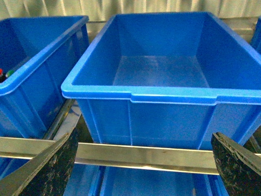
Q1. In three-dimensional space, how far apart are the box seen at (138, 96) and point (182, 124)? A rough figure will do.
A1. 10 cm

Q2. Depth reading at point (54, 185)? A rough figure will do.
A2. 8 cm

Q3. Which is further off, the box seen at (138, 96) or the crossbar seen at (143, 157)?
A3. The crossbar

